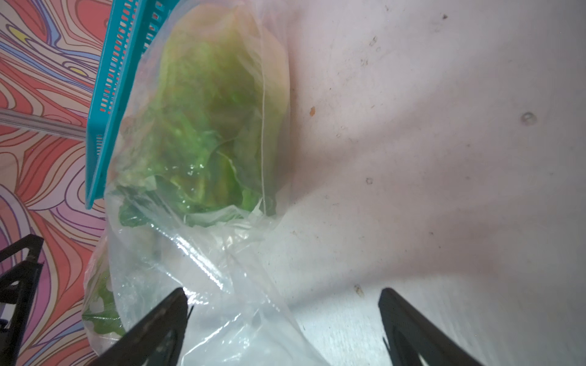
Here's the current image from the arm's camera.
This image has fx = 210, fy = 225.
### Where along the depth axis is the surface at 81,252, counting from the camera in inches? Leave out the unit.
25.8

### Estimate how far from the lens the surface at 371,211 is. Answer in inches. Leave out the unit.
5.6

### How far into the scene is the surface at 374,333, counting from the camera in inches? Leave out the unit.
5.3

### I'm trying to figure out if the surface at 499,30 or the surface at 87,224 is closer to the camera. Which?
surface at 499,30

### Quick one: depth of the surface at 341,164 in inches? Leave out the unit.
6.3

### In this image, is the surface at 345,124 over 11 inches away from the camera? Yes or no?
no

